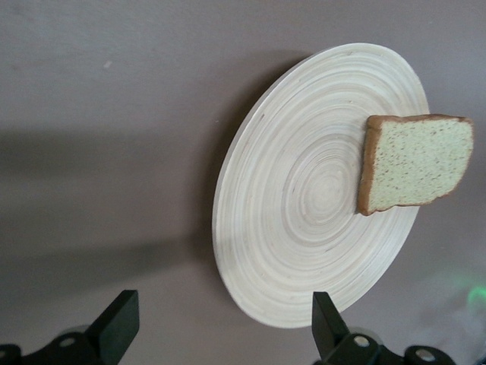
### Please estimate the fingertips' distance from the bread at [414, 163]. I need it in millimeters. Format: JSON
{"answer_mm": 281}

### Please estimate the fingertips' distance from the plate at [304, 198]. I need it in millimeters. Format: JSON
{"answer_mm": 171}

